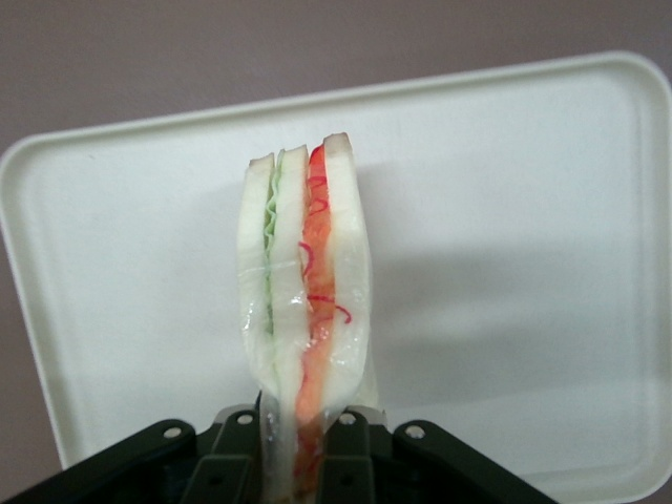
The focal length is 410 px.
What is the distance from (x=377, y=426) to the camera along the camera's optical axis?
121 millimetres

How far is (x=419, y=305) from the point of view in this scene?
24.6 centimetres

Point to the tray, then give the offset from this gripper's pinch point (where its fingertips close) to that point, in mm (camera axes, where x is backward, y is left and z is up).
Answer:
[504,230], offset (-75, -109, 68)

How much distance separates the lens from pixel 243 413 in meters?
0.12

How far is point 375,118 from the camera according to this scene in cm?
23.1

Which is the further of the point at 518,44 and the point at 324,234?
the point at 518,44

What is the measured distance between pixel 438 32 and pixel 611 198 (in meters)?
0.14

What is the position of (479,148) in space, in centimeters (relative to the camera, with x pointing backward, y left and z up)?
(-23.2, -8.0, 6.2)

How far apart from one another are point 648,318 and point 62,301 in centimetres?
35.7

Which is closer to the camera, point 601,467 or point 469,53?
point 469,53

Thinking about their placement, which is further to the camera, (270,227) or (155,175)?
(155,175)

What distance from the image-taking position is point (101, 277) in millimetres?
247

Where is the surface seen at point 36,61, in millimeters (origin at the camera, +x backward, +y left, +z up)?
(-231, 172, 112)

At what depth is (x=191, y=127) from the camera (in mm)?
233

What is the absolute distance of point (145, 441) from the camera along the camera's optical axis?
0.11m

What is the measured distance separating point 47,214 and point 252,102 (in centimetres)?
14.0

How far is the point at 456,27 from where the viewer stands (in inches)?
8.82

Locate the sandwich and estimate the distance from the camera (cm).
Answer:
(305,284), 13.2 cm

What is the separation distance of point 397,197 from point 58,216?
0.20 meters
